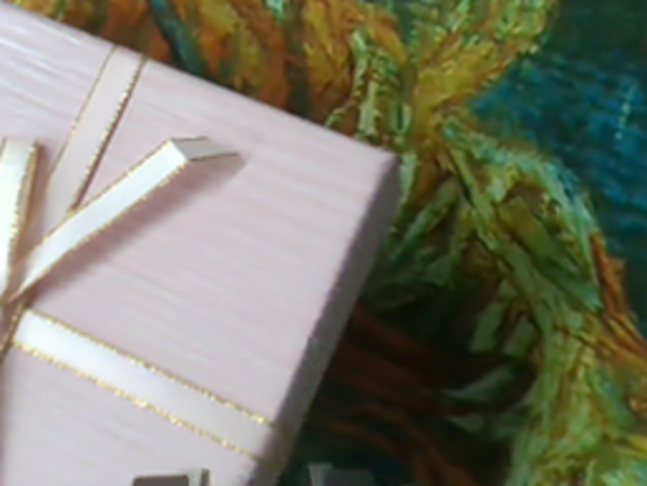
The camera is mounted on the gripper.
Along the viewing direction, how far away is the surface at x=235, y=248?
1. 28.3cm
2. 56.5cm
1.
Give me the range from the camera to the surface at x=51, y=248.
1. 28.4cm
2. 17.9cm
1.
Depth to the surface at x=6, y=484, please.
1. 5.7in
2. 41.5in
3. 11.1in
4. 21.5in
3.
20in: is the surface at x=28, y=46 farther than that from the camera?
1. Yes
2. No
2.
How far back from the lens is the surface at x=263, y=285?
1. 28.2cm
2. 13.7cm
1.
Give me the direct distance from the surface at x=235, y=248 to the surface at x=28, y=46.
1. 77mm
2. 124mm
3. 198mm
1.
